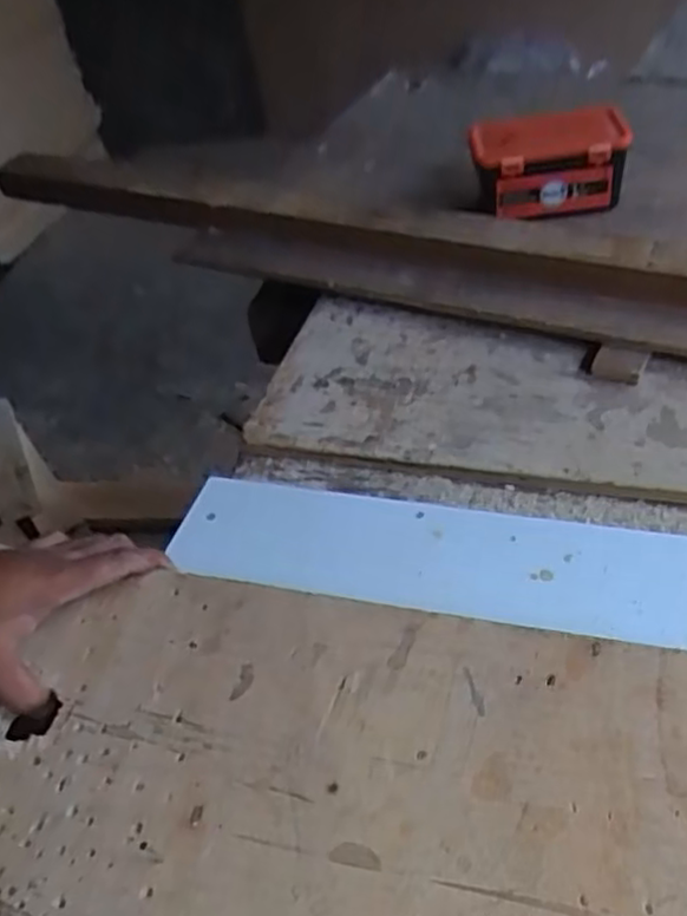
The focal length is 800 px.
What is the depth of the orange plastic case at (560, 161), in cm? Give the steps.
Opposite edges: (471, 161), (631, 141)
True size ≈ 15.1 cm
Size in the image = √((631 − 471)² + (161 − 141)²) = 161 px
Distance from the camera = focal length × true size / size in the image = 800 × 15.1 / 161 = 75.0 cm
